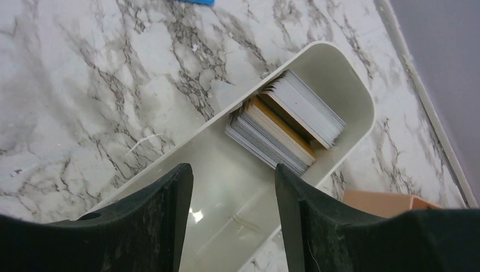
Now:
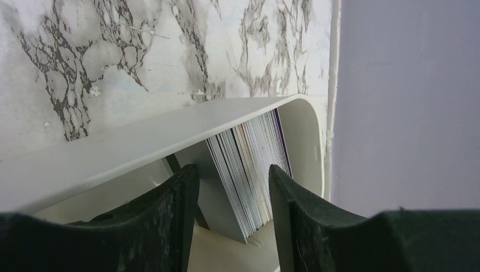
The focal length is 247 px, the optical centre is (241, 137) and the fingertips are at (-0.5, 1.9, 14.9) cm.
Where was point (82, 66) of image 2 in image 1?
[200, 85]
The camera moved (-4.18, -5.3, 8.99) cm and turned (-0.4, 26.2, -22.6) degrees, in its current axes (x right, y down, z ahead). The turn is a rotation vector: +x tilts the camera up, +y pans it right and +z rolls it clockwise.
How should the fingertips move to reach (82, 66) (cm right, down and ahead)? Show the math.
Match in image 1: (200, 85)
Lens distortion: small
Without the rotation = (200, 85) rotated by (0.4, -26.2, 22.6) degrees = (99, 35)
Shift in y = 35 - 66 = -31 px
Pixels from centre = 35 - 137 = -102 px
Depth = (focal length * move down - pixels from centre * move ahead) / shift = (247 * (-5.3) - (-102) * 8.99) / (-31) = (-1309.1 - (-916.98)) / (-31) = -392.12 / (-31) = 12.6 cm
Right of the camera = (x - centre x) * depth / focal length = (82 - 241) * 12.6 / 247 = -8.1 cm
Down from the camera = (y - centre y) * depth / focal length = (66 - 137) * 12.6 / 247 = -3.6 cm
From the fingertips = (right, down, depth) - fingertips = (-8.1, -3.6, 12.6) - (-0.5, 1.9, 14.9) = (-7.6, -5.5, -2.3) cm
Would the fingertips close on that exact spot? no
